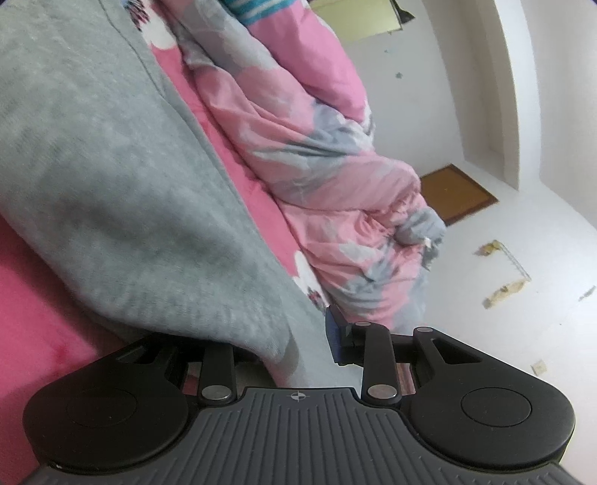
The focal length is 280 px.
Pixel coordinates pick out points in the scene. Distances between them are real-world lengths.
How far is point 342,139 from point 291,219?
0.179m

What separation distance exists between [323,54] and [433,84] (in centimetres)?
250.3

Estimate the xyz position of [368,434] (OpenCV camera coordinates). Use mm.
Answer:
(15, 41, 48)

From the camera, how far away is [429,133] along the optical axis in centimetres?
255.6

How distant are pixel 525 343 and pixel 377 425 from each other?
1.941 m

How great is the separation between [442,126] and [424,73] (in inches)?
24.18

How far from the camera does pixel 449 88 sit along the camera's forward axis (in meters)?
2.221

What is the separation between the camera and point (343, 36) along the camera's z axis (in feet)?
5.387

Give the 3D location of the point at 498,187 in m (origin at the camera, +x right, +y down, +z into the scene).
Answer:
(1.967, -0.550, 2.226)

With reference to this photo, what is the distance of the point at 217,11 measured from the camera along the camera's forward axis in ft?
0.937

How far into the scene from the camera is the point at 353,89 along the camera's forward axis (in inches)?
21.09

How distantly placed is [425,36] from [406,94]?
25.65 inches

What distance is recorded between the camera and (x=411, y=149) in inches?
104.81

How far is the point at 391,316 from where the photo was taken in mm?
762

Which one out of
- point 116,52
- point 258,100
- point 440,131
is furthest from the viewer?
point 440,131

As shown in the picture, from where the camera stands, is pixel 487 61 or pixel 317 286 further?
pixel 487 61

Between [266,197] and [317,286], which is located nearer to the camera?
[266,197]

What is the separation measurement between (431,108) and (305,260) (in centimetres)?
263.7

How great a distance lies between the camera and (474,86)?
7.135 feet

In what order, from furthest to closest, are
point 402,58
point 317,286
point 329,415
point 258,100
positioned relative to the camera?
point 402,58
point 317,286
point 258,100
point 329,415

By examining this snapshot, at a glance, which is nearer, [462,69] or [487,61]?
[487,61]

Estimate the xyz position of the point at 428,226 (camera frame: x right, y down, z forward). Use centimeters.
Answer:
(39.0, -4.8, 78.6)

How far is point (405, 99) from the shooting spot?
7.611 feet
